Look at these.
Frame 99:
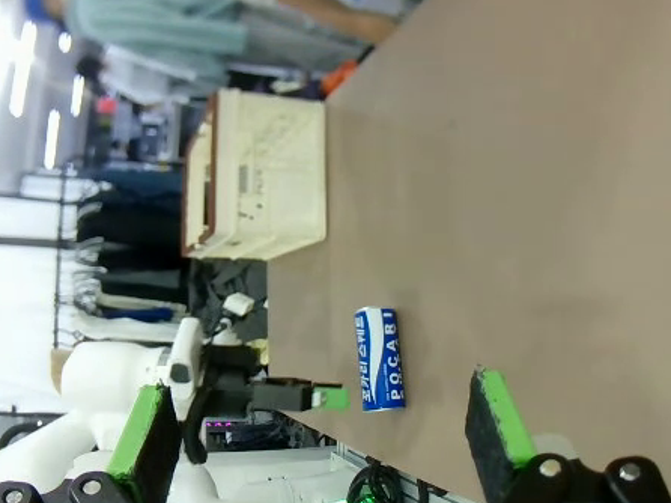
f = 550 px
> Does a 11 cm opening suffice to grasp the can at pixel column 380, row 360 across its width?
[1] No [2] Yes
[2]
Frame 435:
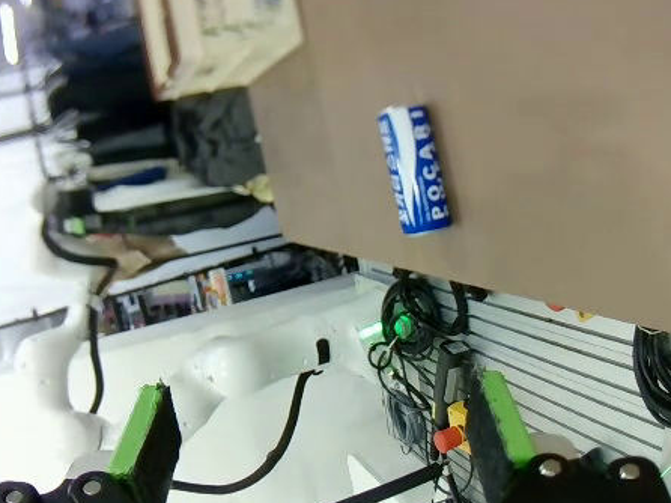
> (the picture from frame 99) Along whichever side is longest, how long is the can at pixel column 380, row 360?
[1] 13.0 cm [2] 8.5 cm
[1]
